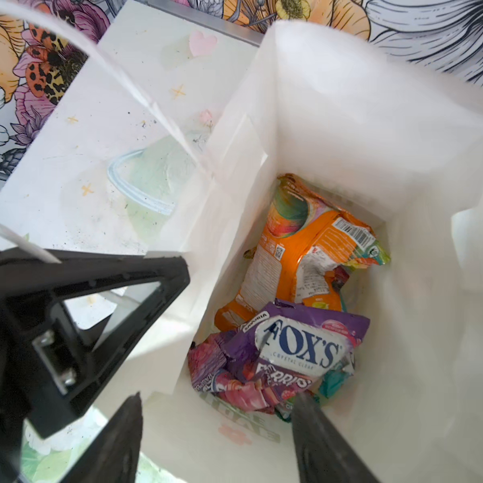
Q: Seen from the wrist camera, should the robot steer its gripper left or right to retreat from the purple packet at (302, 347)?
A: left
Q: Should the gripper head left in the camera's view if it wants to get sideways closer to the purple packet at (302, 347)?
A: no
